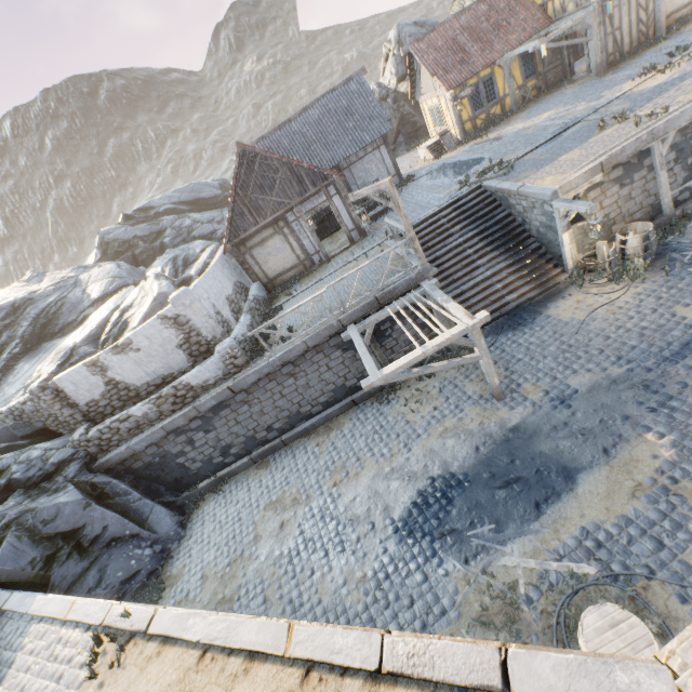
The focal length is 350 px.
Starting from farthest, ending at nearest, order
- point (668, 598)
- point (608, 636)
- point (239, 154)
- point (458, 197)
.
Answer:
point (458, 197) → point (239, 154) → point (668, 598) → point (608, 636)

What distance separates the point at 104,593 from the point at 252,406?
7040 mm

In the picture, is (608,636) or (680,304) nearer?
(608,636)

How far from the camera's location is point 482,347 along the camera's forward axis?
9086mm

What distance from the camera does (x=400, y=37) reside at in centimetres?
2555

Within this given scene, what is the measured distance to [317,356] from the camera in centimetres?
1239

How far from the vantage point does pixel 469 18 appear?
19.5m

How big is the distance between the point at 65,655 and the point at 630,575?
35.0ft

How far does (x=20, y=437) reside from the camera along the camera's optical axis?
42.7ft

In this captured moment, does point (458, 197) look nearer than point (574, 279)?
No

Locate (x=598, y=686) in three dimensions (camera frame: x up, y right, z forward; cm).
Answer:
(-319, 237, 324)

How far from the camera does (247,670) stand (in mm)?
4957

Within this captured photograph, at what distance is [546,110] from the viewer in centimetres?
1767

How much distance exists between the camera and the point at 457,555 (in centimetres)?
775

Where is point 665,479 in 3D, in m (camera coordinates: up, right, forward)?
(-2.68, 6.41, 6.94)

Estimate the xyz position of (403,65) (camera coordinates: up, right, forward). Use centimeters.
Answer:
(2106, 434, 2597)

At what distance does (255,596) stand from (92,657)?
3.96 meters

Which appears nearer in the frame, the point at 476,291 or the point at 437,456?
the point at 437,456

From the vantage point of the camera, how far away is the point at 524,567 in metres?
6.99

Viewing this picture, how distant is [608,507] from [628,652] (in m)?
2.81

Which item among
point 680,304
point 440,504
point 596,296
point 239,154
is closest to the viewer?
point 440,504

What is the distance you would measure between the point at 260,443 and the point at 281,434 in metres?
0.93

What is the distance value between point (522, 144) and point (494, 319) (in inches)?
355
